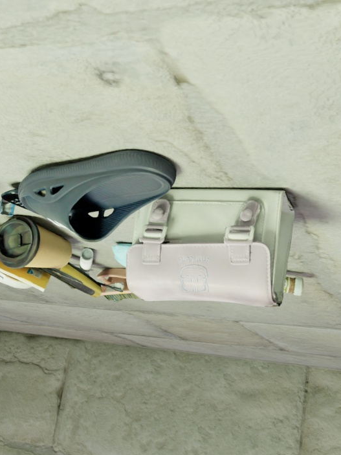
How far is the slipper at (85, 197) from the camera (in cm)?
77.0
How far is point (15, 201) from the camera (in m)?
0.89
